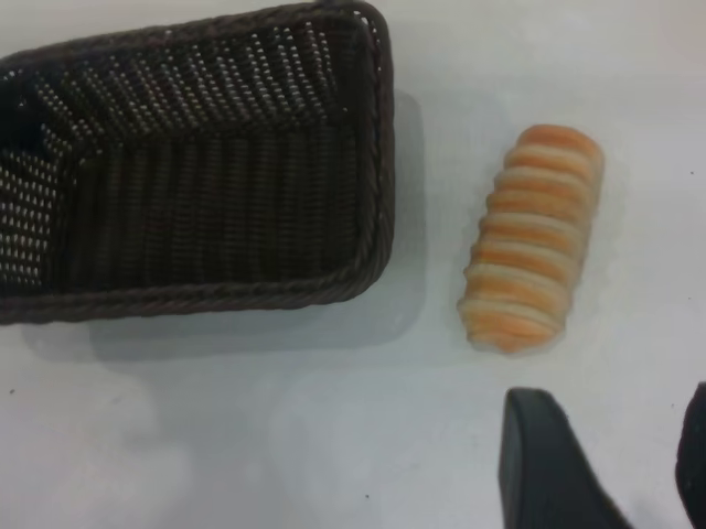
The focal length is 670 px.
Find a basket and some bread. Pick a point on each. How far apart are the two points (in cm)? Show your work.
Basket: at (200, 165), depth ~ 50.9 cm
Bread: at (523, 272), depth ~ 37.7 cm
Gap in the image plane ~ 22.5 cm
Depth gap = 50.9 - 37.7 = 13.2 cm
Straight-line distance = sqrt(gap in the image plane**2 + depth gap**2) = sqrt(22.5**2 + 13.2**2) = 26.1 cm
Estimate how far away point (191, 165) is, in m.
0.511
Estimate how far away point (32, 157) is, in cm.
49.9
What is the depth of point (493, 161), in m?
0.458
